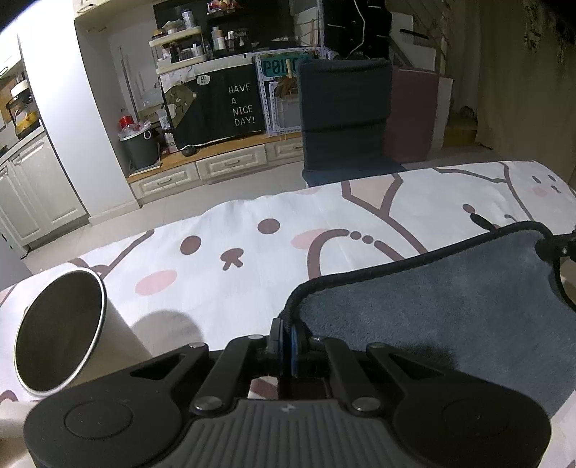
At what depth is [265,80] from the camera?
140.1 cm

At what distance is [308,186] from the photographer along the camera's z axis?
956mm

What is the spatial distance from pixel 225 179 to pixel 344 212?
169.1 cm

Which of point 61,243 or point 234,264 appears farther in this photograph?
point 61,243

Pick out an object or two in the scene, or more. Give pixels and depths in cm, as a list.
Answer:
- grey towel [431, 306]: 20.4 cm

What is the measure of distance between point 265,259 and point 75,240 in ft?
7.008

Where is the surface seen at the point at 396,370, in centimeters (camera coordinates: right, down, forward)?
(3.5, 3.4, 7.6)

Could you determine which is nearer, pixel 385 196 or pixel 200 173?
pixel 385 196

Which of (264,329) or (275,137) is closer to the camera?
(264,329)

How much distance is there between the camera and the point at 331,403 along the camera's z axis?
0.061 meters

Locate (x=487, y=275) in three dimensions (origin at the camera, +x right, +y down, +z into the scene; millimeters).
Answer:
(202, 12, 216)

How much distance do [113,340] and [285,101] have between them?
69.85 inches

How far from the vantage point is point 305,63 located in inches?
26.84

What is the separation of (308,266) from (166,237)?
6.98 inches

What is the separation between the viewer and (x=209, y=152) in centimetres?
166.9

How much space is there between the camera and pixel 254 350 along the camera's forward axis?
0.104 metres

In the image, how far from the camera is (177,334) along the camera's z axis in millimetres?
216

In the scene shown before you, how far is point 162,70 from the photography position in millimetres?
1218
